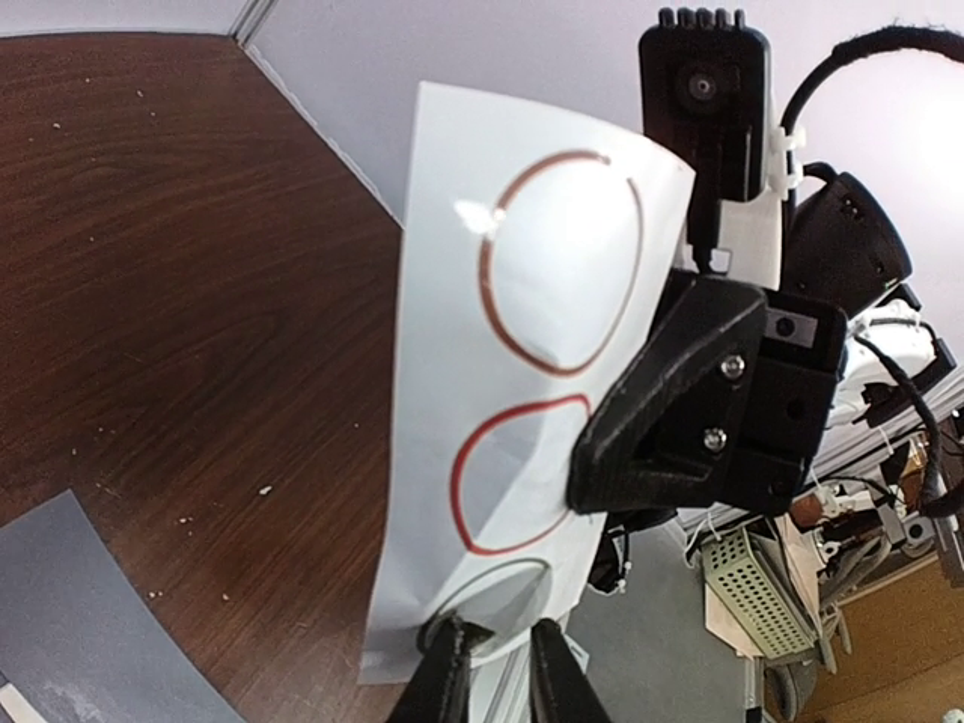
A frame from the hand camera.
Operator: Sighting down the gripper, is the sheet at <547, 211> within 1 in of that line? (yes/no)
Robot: No.
